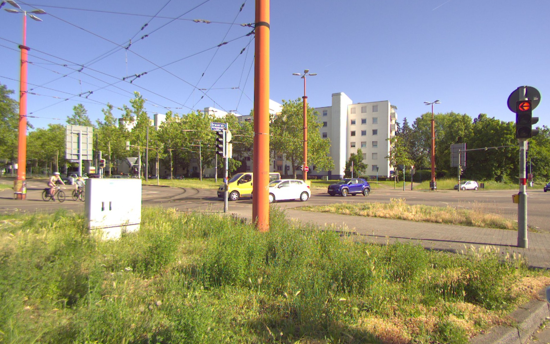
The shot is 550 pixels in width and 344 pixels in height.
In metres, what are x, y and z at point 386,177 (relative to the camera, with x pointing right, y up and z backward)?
(24.80, -1.18, -64.44)

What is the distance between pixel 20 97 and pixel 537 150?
8299 cm

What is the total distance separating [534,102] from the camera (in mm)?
6581

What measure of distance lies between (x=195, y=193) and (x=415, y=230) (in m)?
20.4

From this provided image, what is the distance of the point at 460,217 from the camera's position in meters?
10.1

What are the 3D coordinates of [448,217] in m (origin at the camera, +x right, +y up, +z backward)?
(6.15, -1.56, -10.29)

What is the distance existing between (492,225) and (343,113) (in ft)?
216

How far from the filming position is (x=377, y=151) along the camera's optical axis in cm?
7010

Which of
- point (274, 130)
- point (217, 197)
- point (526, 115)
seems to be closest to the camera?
point (526, 115)

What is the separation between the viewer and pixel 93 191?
653cm

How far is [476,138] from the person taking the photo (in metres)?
57.0

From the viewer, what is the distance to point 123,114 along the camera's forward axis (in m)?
43.8

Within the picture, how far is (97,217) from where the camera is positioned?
21.6ft

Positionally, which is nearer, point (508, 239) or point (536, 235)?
point (508, 239)

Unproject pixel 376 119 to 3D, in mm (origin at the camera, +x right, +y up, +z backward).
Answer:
(24538, 12098, -70248)

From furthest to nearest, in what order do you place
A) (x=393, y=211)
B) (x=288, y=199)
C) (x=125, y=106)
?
(x=125, y=106), (x=288, y=199), (x=393, y=211)

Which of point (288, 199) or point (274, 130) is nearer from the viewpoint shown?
point (288, 199)

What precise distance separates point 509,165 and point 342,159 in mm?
37219

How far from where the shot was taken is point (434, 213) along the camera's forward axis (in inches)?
417

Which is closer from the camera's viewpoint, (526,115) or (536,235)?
(526,115)

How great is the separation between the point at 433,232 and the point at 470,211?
3.35 m

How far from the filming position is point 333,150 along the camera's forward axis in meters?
71.0

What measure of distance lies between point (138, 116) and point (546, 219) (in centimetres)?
4687
